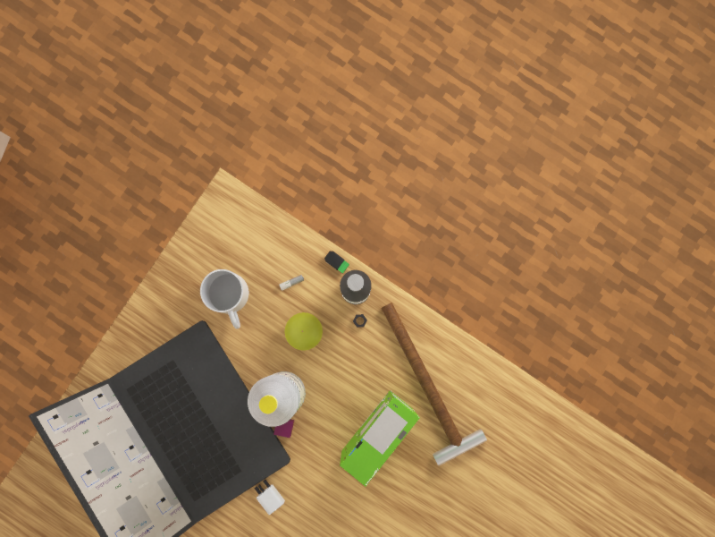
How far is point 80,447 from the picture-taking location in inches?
62.29

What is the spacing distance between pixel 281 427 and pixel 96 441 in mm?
353

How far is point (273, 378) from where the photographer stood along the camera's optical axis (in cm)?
149.6

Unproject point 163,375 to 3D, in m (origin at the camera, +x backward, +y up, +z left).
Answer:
(-1.720, -0.216, 0.393)

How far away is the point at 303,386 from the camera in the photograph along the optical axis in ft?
5.608

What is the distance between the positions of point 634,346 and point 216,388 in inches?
51.28

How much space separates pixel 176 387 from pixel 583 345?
4.100 feet

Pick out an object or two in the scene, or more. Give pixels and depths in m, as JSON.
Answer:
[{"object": "bottle", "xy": [356, 286], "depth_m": 1.517}]

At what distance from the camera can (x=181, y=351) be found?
67.93 inches

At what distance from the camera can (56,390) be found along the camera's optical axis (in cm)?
243.6

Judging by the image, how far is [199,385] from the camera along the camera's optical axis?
1720 millimetres

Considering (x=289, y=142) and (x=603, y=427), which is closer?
(x=603, y=427)

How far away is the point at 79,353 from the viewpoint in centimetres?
244.5

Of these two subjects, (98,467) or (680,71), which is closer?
(98,467)

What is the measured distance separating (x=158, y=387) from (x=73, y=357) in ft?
2.741

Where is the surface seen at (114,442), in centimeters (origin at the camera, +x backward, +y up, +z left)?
(-164.7, -33.6, 47.0)

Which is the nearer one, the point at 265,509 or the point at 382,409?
the point at 382,409

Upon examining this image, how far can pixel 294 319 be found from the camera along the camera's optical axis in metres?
1.685
